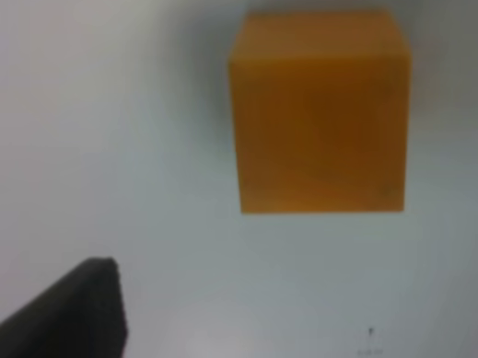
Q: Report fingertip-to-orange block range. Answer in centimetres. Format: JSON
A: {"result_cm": 3.7}
